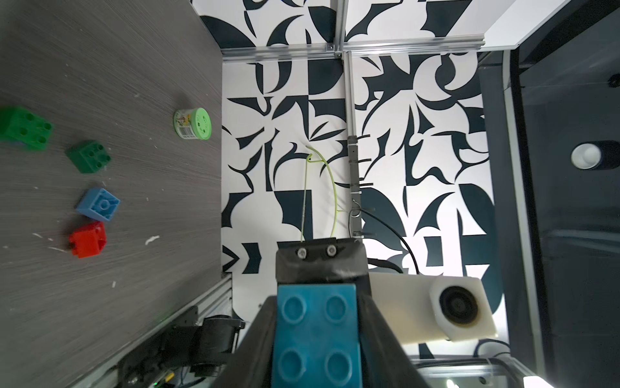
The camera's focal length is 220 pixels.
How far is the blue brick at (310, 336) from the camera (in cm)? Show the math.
Physical size ≈ 2.9 cm
Edges: (275, 336), (358, 336)
Size in pixels = 358 − 275 = 83 px
Distance from the camera = focal length × physical size ÷ size in pixels = 220 × 2.9 ÷ 83 = 7.7 cm
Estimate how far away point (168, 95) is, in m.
0.478
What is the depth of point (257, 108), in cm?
81.2
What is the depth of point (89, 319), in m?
0.300
